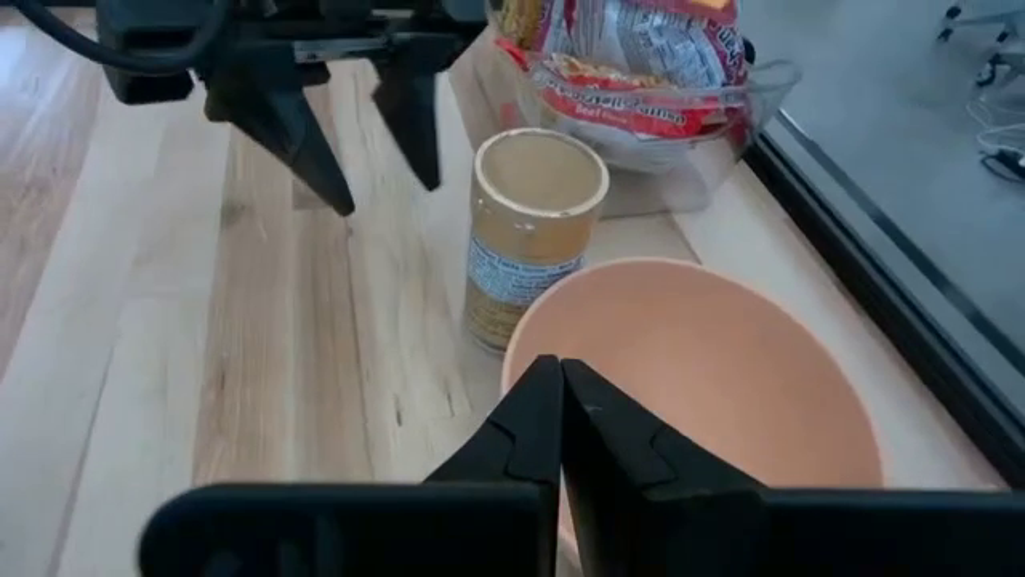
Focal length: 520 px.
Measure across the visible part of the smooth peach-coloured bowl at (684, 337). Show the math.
Physical size: about 14.3 cm
Opposite edges: (533, 306), (869, 422)
Size in the image = sqrt((869 - 533)^2 + (422 - 306)^2) = 355 px
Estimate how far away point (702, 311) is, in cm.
25.4
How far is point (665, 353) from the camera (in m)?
0.267
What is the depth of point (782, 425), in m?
0.235
